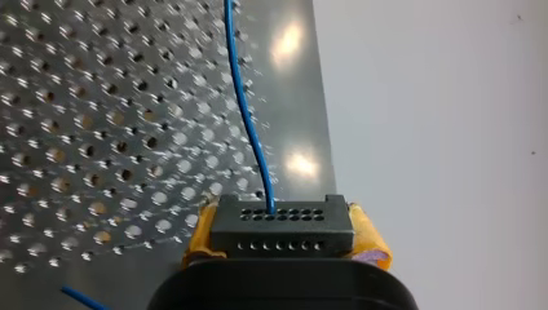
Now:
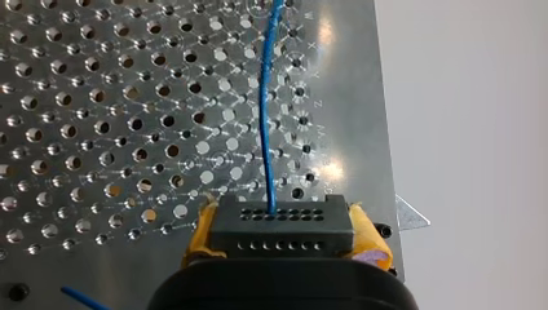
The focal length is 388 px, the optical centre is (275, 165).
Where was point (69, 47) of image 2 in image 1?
[19, 78]
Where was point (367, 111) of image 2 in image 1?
[311, 131]
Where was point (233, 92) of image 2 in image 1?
[183, 117]
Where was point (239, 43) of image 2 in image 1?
[188, 70]
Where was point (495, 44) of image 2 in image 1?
[430, 64]
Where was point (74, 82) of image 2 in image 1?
[25, 112]
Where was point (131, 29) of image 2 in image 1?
[80, 59]
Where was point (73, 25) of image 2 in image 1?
[23, 57]
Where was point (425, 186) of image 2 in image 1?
[369, 198]
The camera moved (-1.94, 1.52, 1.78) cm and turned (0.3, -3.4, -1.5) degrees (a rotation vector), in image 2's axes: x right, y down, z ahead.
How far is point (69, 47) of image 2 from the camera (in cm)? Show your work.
Same point in image 1: (19, 78)
Lens distortion: small
Corrected for the turn = (19, 78) rotated by (-0.3, 3.4, 1.5) degrees = (53, 77)
Disparity in y = 77 − 47 = 30 px
Pixels from centre = 77 − 165 = -88 px
Depth = (focal length × move down − pixels from centre × move ahead) / disparity = (388 × 1.52 − (-88) × 1.78) / 30 = (589.76 − (-156.64)) / 30 = 746.4 / 30 = 24.9 cm
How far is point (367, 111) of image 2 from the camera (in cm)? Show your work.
Same point in image 1: (311, 131)
Lens distortion: small
Corrected for the turn = (311, 131) rotated by (-0.3, 3.4, 1.5) degrees = (335, 134)
Disparity in x = 335 − 367 = -32 px
Pixels from centre = 335 − 275 = 60 px
Depth = (focal length × move right − pixels from centre × move ahead) / disparity = (388 × (-1.94) − 60 × 1.78) / (-32) = (-752.72 − 106.8) / (-32) = -859.52 / (-32) = 26.9 cm
